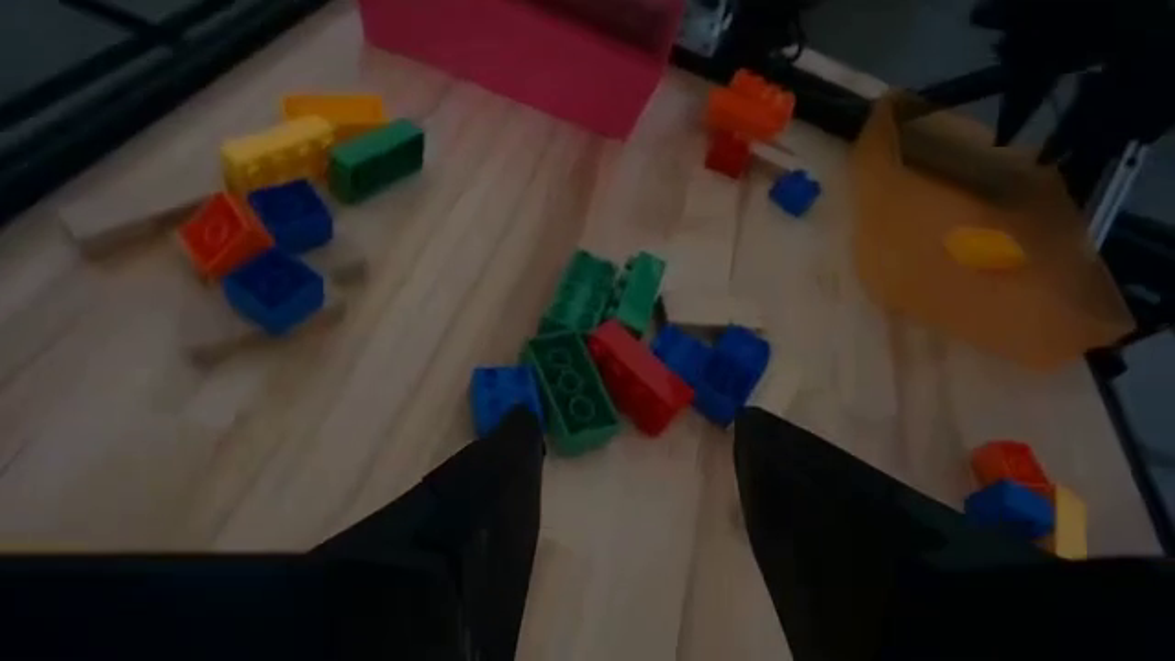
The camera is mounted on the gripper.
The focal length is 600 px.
Prompt: How wide does the blue studded plastic brick located at (276,291) measure, in centimetres?
Response: 3.8 centimeters

Prompt: distance from camera to the tan wooden block located at (217,331), in centimetres?
Response: 28.7 centimeters

